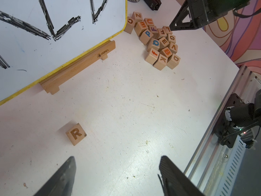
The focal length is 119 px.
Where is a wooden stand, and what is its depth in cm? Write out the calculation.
Position in the image: (80, 68)
Edge pixels: (44, 89), (115, 46)
Size in pixels = sqrt((115 - 44)^2 + (89 - 46)^2) = 83 px
Physical size: about 19.0 cm
Distance from the camera = focal length * physical size / size in pixels = 119 * 19.0 / 83 = 27.2 cm
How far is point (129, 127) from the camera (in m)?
0.301
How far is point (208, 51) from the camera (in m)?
0.499
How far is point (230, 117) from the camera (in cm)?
38.1
